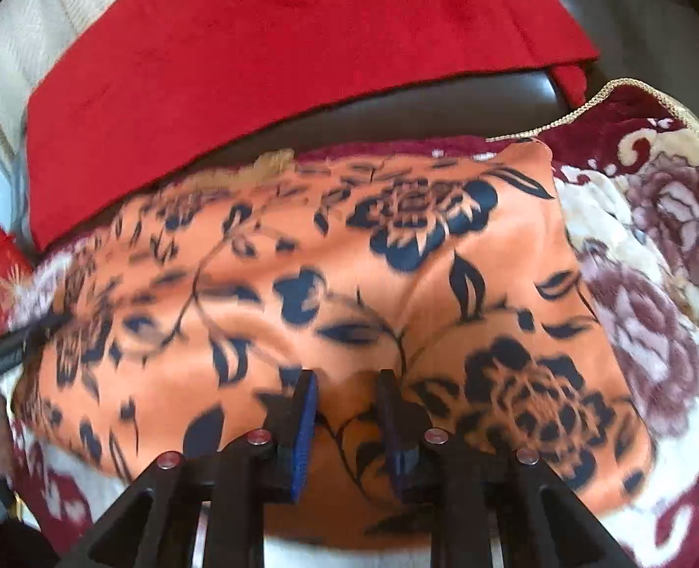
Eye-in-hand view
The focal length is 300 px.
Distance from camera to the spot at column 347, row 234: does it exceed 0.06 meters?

Yes

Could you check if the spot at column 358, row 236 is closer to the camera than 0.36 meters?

Yes

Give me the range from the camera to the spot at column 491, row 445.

It's roughly 0.099 meters from the lens.

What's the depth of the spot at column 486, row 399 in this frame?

I'd estimate 0.109 meters.

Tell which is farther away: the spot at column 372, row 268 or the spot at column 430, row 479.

Farther: the spot at column 372, row 268

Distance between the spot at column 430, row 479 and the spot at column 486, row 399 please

About 0.057 meters, straight-line.

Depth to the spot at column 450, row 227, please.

Roughly 0.138 meters.

